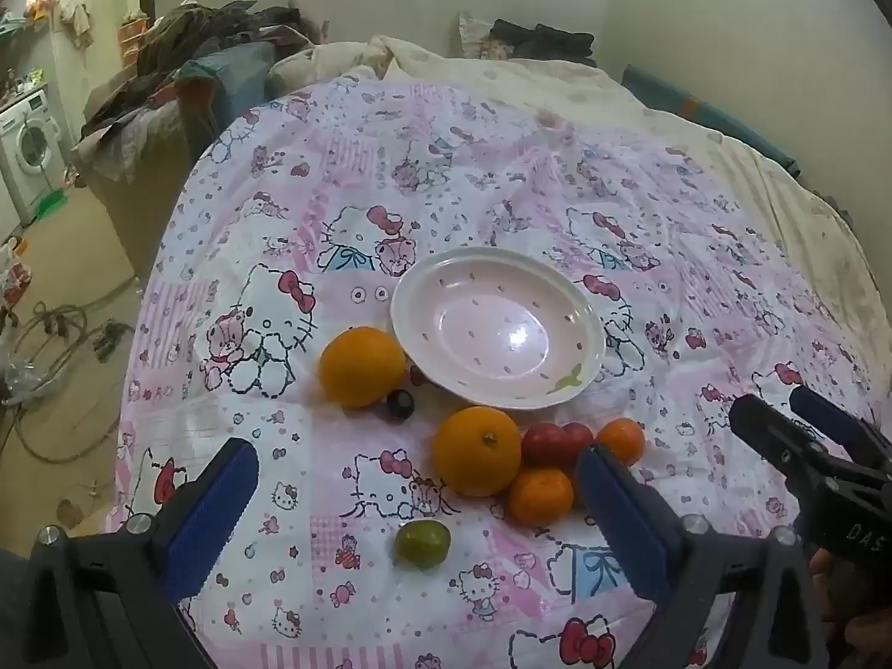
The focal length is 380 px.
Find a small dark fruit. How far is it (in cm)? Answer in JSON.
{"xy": [400, 402], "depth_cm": 27.4}
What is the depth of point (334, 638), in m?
0.160
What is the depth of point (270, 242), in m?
0.364
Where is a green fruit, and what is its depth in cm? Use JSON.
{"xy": [422, 543], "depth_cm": 19.6}
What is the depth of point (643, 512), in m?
0.066
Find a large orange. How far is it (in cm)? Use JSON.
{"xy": [362, 365], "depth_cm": 25.8}
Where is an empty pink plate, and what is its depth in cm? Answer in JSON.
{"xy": [496, 327], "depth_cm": 35.7}
